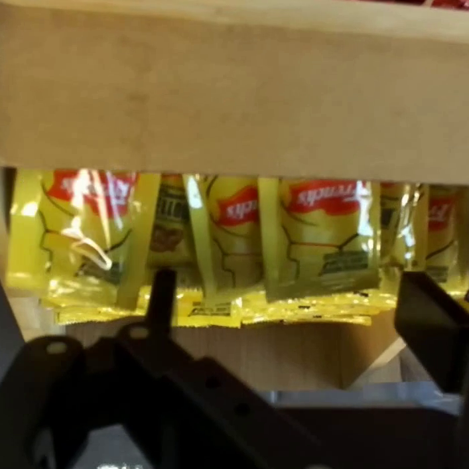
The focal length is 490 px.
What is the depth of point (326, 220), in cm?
14.8
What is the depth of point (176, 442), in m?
0.10
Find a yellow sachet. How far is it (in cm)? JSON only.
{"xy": [322, 211], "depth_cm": 14.7}
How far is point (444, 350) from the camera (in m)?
0.13
